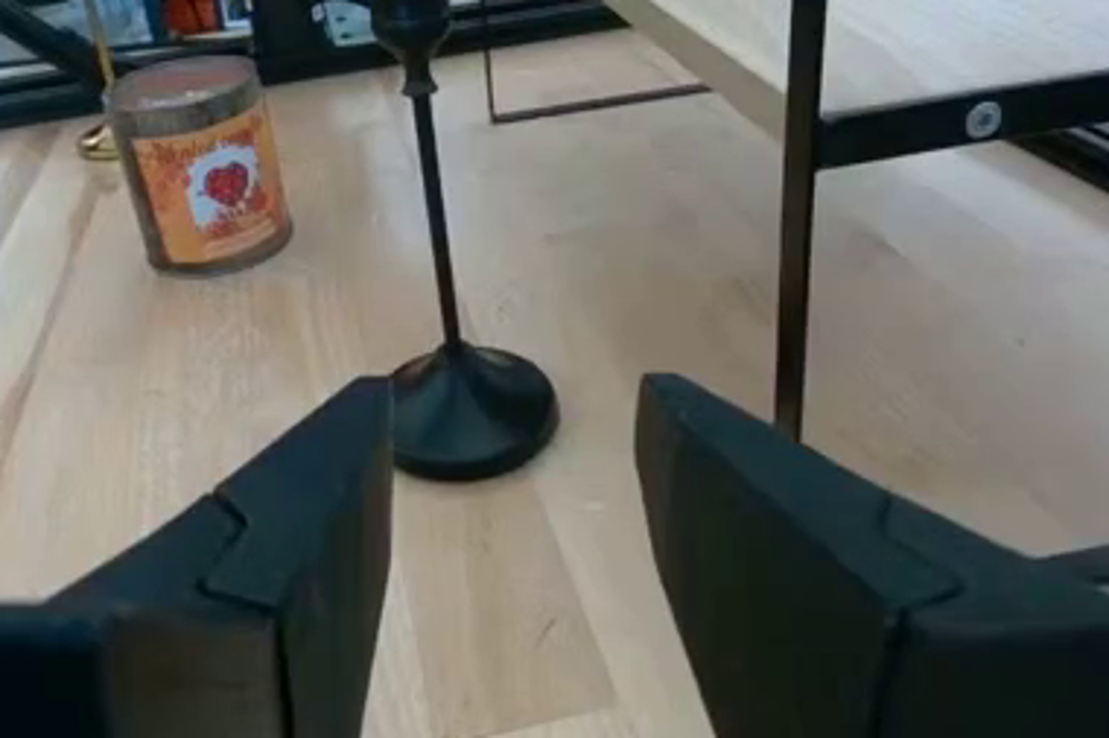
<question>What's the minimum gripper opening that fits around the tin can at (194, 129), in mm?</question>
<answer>~70 mm</answer>
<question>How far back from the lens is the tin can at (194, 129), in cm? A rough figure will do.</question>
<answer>~43 cm</answer>
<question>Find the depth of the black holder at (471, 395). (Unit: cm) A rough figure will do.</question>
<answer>~32 cm</answer>
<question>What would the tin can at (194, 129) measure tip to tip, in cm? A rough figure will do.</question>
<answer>~11 cm</answer>
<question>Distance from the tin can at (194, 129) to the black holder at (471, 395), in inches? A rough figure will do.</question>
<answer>~7 in</answer>
